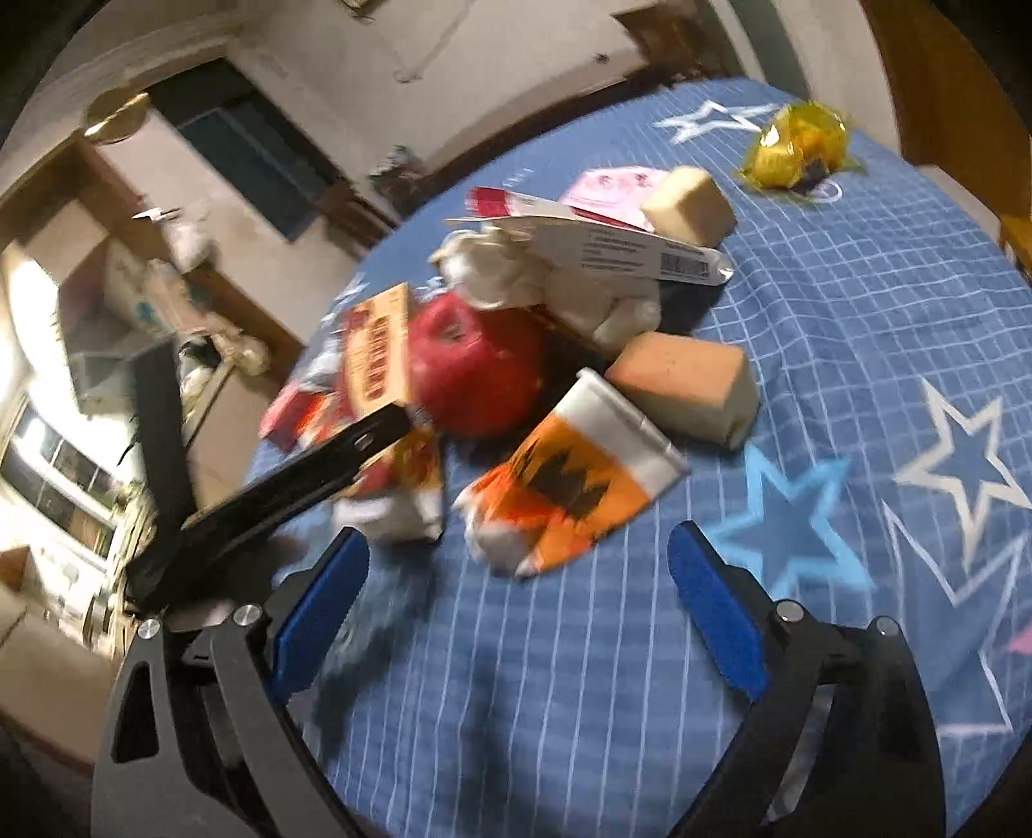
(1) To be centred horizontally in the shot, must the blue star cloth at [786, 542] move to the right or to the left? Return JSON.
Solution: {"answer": "left"}
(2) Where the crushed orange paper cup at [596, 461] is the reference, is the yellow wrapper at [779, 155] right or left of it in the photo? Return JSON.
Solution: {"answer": "right"}
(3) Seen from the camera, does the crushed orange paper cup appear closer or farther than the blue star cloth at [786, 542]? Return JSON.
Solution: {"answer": "farther"}
